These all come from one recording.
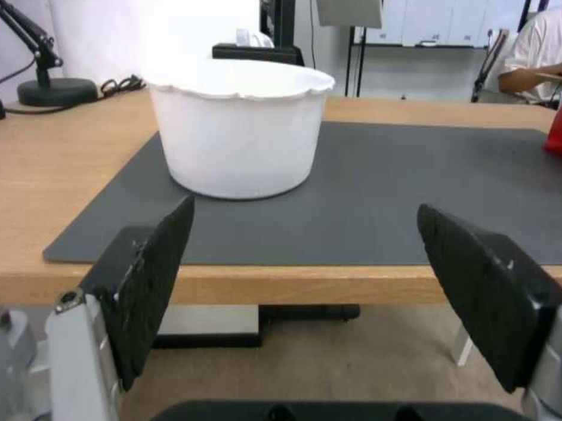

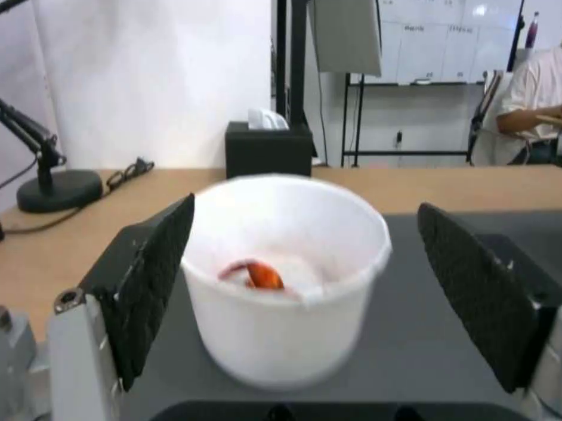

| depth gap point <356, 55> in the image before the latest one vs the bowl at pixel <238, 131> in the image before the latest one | 258.8cm. |
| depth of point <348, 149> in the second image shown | 316.1cm. |
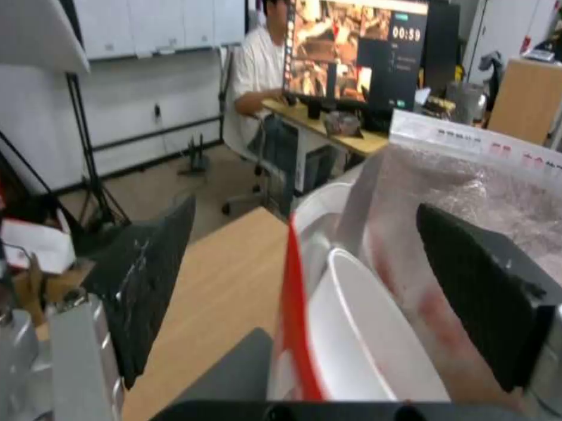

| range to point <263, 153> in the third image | 201.0cm. |
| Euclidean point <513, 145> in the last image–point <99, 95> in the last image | 289.2cm. |
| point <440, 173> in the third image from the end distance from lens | 43.0cm. |
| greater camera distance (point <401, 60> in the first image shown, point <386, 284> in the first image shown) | Point <401, 60> in the first image shown. |
